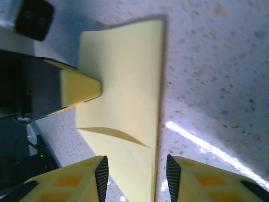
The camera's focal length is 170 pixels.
What's the forward offset of the paper seen at (x=126, y=84) from the fingertips along the tool axis?
A) 31mm
B) 74mm
C) 48mm
D) 21mm
Answer:
B)
Relative to the gripper, how far over to the left or right is the paper seen at (x=126, y=84)? [millimetres] No need to be exact.
Answer:
10mm left
Given the wrist camera frame, should the end effector be moved up or down to point directly at the paper seen at (x=126, y=84)?
A) up
B) down
Answer:
A)
